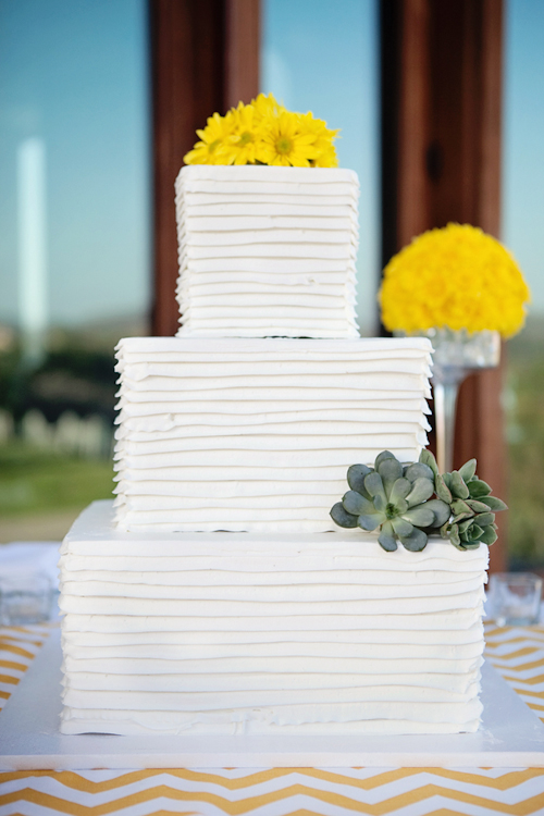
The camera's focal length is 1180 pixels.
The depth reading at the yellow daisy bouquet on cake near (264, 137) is 1019 mm.
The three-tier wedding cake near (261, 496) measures 337 mm across.
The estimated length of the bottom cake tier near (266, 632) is 336 mm.
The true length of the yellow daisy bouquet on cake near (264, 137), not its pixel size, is 119 mm.
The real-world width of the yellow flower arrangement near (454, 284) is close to 154 mm.
